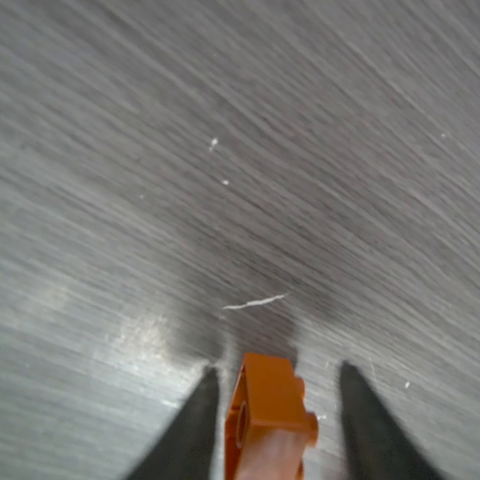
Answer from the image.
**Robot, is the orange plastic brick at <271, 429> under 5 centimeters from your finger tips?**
Yes

